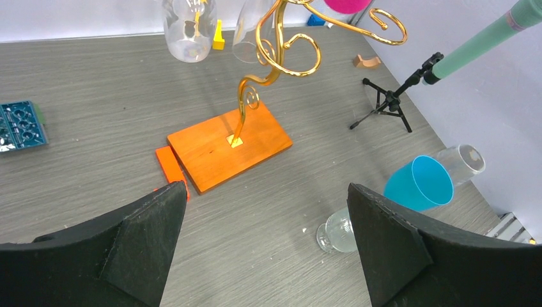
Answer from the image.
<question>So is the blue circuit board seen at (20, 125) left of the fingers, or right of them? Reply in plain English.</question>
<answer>To line up with the blue circuit board, the gripper must shift left.</answer>
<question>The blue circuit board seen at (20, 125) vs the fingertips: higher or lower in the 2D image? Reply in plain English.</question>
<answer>In the 2D image, the blue circuit board seen at (20, 125) appears higher than the fingertips.</answer>
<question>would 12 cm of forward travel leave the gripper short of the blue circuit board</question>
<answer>yes</answer>
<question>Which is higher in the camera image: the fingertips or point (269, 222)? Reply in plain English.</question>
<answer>The fingertips are higher in the camera image.</answer>
